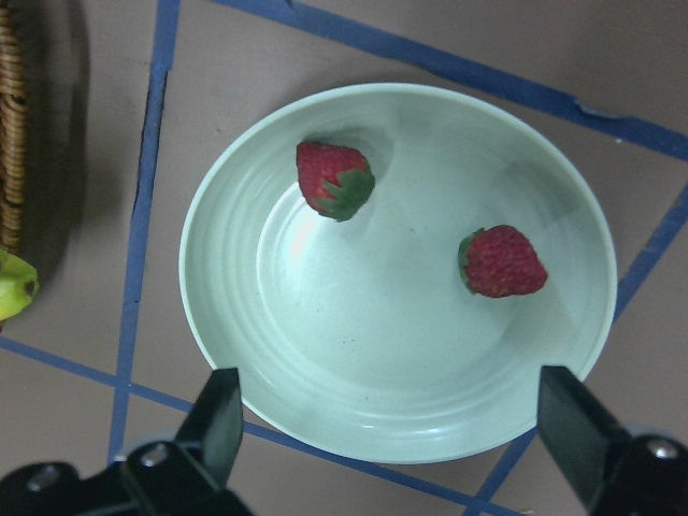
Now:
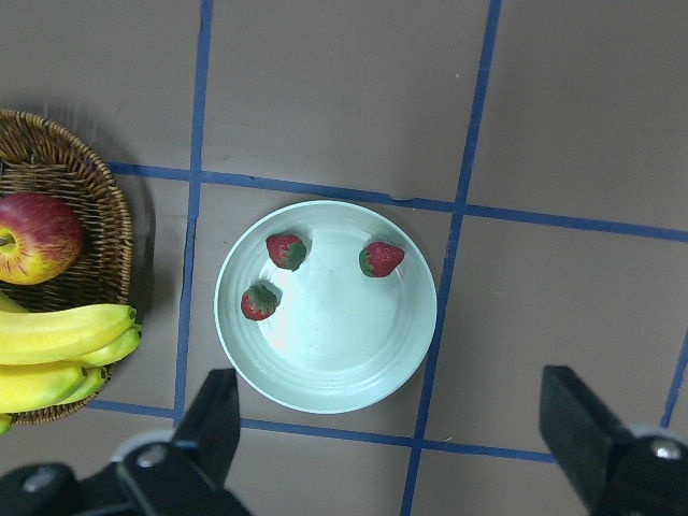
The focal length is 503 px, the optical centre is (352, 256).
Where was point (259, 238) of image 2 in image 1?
[285, 138]
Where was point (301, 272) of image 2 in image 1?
[354, 222]
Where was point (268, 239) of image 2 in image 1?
[301, 146]
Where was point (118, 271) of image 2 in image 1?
[2, 156]
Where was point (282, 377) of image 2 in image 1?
[287, 381]
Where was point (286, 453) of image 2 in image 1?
[278, 468]
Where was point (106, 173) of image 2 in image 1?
out of view
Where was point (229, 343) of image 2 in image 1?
[203, 317]
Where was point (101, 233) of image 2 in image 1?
out of view
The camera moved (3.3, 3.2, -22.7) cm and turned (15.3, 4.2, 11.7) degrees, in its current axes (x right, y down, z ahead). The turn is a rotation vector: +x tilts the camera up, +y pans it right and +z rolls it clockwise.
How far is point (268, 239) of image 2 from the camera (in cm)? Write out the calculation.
In image 1: (301, 146)
Lens distortion: small
With the camera's turn undone = (301, 146) rotated by (-15.3, -4.2, -11.7) degrees = (257, 297)
Shift in y = 297 - 239 = 58 px
Pixels from centre = 297 - 256 = 41 px
Depth = (focal length × move down - pixels from centre × move ahead) / shift = (503 × 3.2 - 41 × (-22.7)) / 58 = (1609.6 - (-930.7)) / 58 = 2540.3 / 58 = 43.8 cm
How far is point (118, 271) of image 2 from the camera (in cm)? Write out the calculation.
In image 1: (2, 156)
Lens distortion: small
With the camera's turn undone = (2, 156) rotated by (-15.3, -4.2, -11.7) degrees = (-56, 370)
Shift in x = -56 - 118 = -174 px
Pixels from centre = -56 - 352 = -408 px
Depth = (focal length × move right - pixels from centre × move ahead) / shift = (503 × 3.3 - (-408) × (-22.7)) / (-174) = (1659.9 - 9261.6) / (-174) = -7601.7 / (-174) = 43.7 cm
